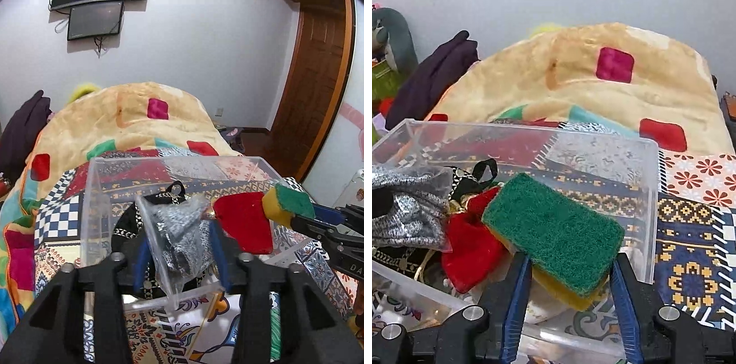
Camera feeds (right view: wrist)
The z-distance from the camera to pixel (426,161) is 30.6cm.
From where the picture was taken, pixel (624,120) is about 49.7cm away.
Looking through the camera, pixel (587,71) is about 61.0cm away.
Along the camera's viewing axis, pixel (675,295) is 17.8cm out.
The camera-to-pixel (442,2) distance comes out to 129.6cm.
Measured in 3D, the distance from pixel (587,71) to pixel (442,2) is 130.5cm.
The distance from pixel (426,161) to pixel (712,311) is 32.8cm.
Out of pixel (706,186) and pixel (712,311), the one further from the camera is pixel (706,186).
